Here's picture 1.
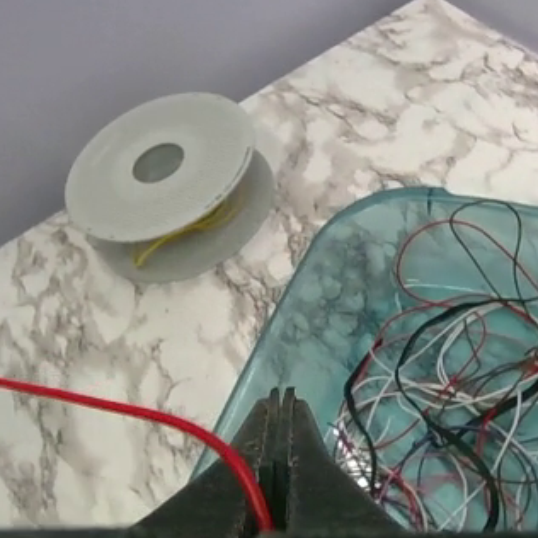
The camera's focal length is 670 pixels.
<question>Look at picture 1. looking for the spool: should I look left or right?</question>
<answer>Left.</answer>
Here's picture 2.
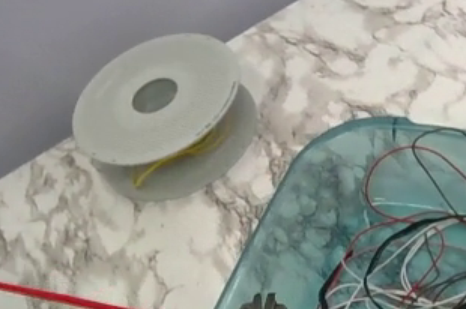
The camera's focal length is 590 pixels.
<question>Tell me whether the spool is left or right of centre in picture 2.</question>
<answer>Left.</answer>
